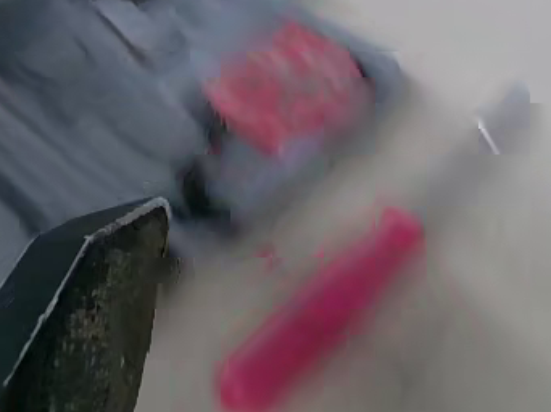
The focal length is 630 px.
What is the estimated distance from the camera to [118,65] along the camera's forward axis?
0.294 meters

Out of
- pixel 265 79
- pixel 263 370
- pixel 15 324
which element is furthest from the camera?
pixel 265 79

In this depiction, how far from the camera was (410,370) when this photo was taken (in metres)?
0.199

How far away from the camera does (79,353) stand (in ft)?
0.227

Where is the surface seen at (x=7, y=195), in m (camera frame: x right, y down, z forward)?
(-0.104, -0.004, 0.253)

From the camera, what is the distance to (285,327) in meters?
0.195

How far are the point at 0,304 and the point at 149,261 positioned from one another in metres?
0.030

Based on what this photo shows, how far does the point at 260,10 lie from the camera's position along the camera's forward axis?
304 mm

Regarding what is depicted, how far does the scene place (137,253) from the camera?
90 mm

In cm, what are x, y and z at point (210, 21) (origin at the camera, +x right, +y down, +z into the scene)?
(-3.1, -8.9, 30.5)

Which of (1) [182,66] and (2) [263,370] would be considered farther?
(1) [182,66]

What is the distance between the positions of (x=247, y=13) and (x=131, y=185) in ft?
0.372

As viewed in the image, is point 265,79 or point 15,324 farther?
point 265,79

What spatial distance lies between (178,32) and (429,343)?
188 millimetres

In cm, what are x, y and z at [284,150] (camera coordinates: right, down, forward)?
(0.3, -2.2, 24.3)

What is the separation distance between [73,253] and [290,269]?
15.5cm

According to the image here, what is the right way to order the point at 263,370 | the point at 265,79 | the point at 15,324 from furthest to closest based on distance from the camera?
the point at 265,79 > the point at 263,370 > the point at 15,324

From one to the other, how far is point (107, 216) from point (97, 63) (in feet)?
0.746

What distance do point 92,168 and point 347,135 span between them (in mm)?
101

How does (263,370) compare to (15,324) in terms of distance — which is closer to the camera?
(15,324)

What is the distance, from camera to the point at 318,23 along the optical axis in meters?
0.301

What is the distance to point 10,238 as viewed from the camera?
9.31 inches

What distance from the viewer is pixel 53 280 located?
0.223ft
